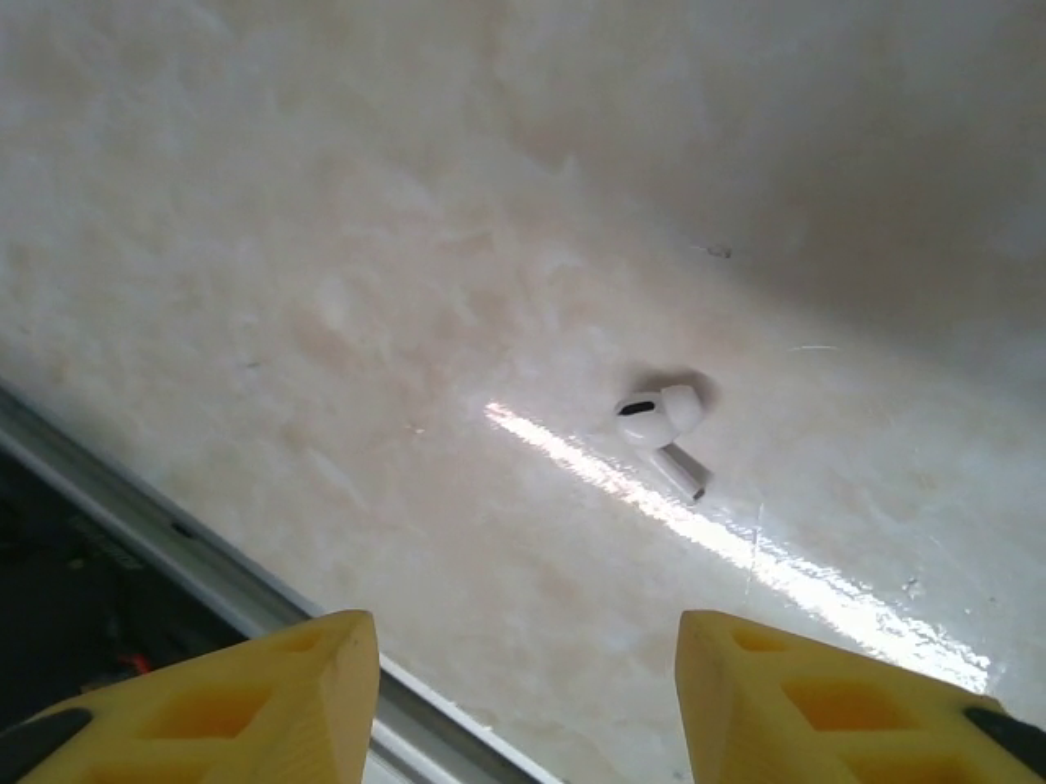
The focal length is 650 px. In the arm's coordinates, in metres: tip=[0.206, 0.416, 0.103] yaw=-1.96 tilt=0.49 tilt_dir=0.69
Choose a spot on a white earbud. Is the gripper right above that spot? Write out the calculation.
White earbud: pixel (651, 417)
Where the gripper would land: (666, 463)
Error right in the image ≈ -0.002 m
Error up in the image ≈ 0.015 m
Image right, in the arm's axes = (cos(yaw), sin(yaw)) = (cos(-1.96), sin(-1.96)) = (-0.379, -0.925)
Image up, in the arm's axes = (-sin(yaw), cos(yaw)) = (0.925, -0.379)
Move = error right * image right + error up * image up = -0.002 * (-0.379, -0.925) + 0.015 * (0.925, -0.379) = (0.015, -0.004) m
Goal = tip + move = (0.206, 0.416) + (0.015, -0.004) = (0.221, 0.412) m
Distance to move = sqrt(0.015^2 + (-0.004)^2) = 0.016 m
Lined up (within 0.02 m)? 0.016 < 0.02, so yes
